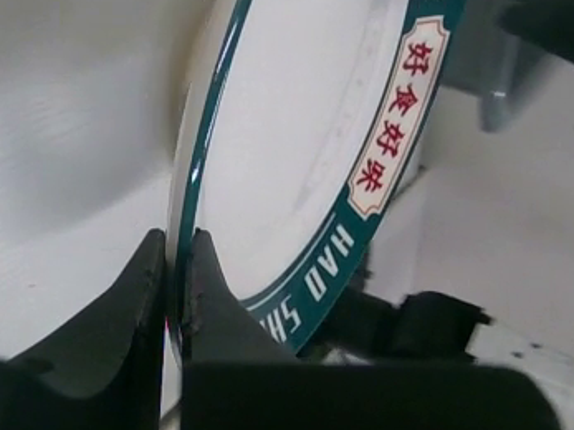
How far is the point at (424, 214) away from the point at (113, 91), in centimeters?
About 64.7 centimeters
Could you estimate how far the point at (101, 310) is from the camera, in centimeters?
About 9.4 centimeters
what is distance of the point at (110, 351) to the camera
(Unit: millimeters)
About 78 millimeters
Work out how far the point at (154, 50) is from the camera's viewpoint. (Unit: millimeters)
About 333 millimeters
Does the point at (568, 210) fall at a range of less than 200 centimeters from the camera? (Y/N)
Y
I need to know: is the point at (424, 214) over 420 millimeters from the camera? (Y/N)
Y
